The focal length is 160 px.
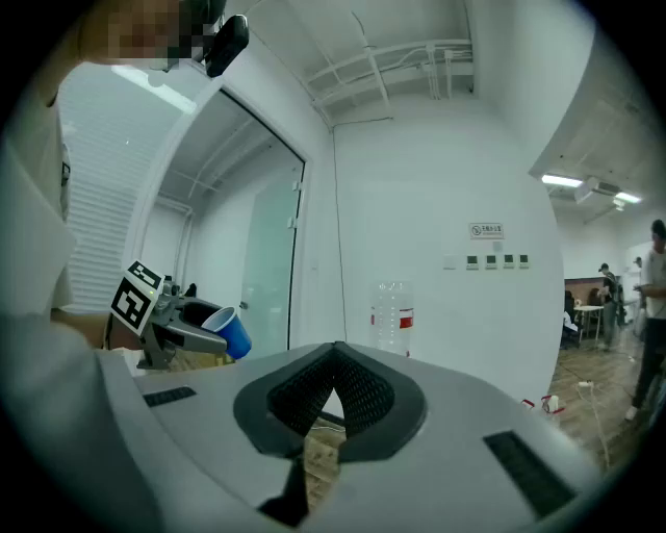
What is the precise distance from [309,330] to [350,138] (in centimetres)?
192.1

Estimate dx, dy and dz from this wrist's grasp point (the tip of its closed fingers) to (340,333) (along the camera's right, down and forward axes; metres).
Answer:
(0.060, 0.476, 1.072)

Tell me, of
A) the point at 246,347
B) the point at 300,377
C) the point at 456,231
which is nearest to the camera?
the point at 300,377

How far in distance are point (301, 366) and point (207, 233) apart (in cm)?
364.1

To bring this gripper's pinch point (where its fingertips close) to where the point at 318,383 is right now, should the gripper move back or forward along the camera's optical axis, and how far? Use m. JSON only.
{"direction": "back", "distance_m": 0.023}

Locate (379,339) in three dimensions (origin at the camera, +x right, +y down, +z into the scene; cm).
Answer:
(25.5, 41.6, 82.4)

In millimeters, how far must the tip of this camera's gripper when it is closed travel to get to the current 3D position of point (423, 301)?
1053

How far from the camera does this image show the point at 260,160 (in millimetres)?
2064

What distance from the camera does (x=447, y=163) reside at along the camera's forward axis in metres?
0.952

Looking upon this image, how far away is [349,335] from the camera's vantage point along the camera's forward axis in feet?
3.761

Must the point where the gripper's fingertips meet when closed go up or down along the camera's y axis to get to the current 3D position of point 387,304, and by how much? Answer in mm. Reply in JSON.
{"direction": "down", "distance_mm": 149}

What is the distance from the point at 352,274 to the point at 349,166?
103.3 centimetres

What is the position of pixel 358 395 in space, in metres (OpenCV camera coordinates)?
(0.014, 0.073, 0.074)

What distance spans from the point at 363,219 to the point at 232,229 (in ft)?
6.388

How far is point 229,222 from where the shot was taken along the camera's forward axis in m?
2.175

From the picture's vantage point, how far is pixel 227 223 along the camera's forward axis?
2.206 m

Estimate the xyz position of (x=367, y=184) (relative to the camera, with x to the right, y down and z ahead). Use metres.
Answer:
(0.289, -0.699, 1.244)

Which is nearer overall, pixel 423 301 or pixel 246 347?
pixel 246 347

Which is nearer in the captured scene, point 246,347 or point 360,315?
point 246,347

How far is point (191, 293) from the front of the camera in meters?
2.669

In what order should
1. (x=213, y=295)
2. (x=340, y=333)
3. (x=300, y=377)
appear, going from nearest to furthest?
(x=300, y=377)
(x=340, y=333)
(x=213, y=295)

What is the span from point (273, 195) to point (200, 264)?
8.061ft

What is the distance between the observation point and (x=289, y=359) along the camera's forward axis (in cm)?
8.2

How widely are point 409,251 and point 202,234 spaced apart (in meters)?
3.836

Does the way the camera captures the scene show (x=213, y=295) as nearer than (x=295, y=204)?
No

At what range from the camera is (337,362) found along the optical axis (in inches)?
3.78

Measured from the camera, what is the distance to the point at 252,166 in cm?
217.2
